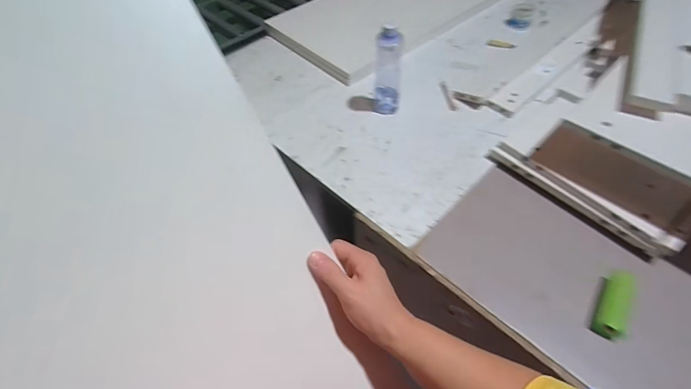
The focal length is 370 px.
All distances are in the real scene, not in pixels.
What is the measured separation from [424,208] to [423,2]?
0.843 meters

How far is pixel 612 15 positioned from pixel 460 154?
68.5 cm

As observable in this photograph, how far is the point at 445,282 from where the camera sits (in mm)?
631

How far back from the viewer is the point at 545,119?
0.799 meters

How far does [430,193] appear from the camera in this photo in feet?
2.465

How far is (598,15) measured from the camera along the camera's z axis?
1088 millimetres

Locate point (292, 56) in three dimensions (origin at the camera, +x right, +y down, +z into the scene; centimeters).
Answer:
(-15.3, -40.1, 107.5)

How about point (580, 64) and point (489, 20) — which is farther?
point (489, 20)

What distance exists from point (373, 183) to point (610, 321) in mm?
454

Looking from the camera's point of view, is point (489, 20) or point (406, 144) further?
point (489, 20)

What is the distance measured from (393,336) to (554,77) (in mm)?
872

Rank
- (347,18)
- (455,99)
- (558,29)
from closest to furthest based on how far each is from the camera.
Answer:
(455,99) → (558,29) → (347,18)

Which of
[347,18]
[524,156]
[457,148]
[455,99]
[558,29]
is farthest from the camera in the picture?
[347,18]

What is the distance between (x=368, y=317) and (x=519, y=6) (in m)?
1.148

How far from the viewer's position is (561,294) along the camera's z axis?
0.616 meters

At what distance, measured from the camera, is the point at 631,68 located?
0.693 meters

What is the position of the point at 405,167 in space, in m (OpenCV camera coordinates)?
(0.130, -0.058, 0.797)

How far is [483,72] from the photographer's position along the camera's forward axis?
965mm

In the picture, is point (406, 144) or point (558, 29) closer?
point (406, 144)

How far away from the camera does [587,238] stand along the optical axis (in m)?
0.689

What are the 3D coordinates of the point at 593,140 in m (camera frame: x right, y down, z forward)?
(0.423, -0.092, 0.631)

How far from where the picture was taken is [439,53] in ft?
3.443

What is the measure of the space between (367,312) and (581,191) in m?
0.544
